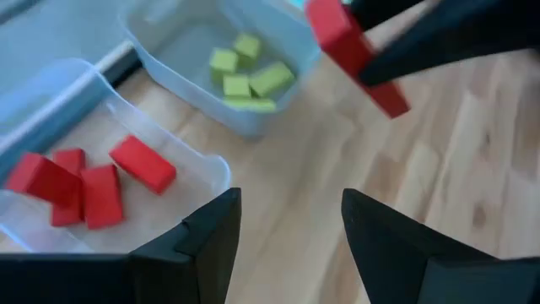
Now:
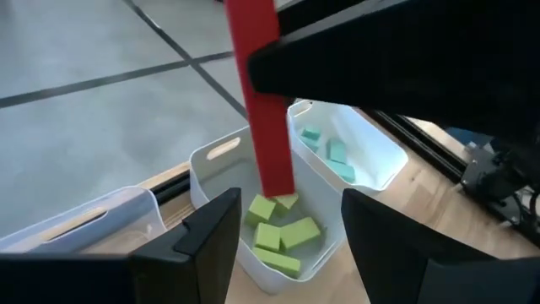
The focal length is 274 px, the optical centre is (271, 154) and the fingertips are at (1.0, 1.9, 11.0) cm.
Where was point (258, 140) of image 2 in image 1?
out of view
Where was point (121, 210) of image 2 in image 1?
[77, 96]
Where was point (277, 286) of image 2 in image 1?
[254, 126]
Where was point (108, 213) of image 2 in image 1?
[64, 99]
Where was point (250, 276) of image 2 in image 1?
[230, 128]
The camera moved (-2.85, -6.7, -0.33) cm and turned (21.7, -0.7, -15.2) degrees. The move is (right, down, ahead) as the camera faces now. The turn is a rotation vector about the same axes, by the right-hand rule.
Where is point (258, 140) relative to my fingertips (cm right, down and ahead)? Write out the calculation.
Same point in image 1: out of view, so can't triangulate
Estimated depth ~ 10.4 cm
Right of the camera = (x - centre x) * depth / focal length = (258 - 271) * 10.4 / 274 = -0.5 cm
Down from the camera = (y - centre y) * depth / focal length = (140 - 154) * 10.4 / 274 = -0.5 cm
From the fingertips = (right, down, depth) - fingertips = (-0.5, -0.5, 10.4) - (1.0, 1.9, 11.0) = (-1.5, -2.4, -0.6) cm
Between the fingers? no
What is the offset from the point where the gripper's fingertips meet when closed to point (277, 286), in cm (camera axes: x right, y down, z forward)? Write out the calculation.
Same point in image 1: (254, 126)
Lens distortion: small
With the camera's turn undone = (254, 126) rotated by (-21.7, 0.7, 15.2) degrees = (251, 227)
Shift in y = 227 - 286 = -59 px
Pixels from centre = 227 - 154 = 73 px
Depth = (focal length * move down - pixels from centre * move ahead) / shift = (274 * (-6.7) - 73 * (-0.33)) / (-59) = (-1835.8 - (-24.09)) / (-59) = -1811.71 / (-59) = 30.7 cm
Right of the camera = (x - centre x) * depth / focal length = (277 - 271) * 30.7 / 274 = 0.7 cm
Down from the camera = (y - centre y) * depth / focal length = (286 - 154) * 30.7 / 274 = 14.8 cm
From the fingertips = (right, down, depth) - fingertips = (0.7, 14.8, 30.7) - (1.0, 1.9, 11.0) = (-0.3, 12.9, 19.7) cm
Between the fingers? no
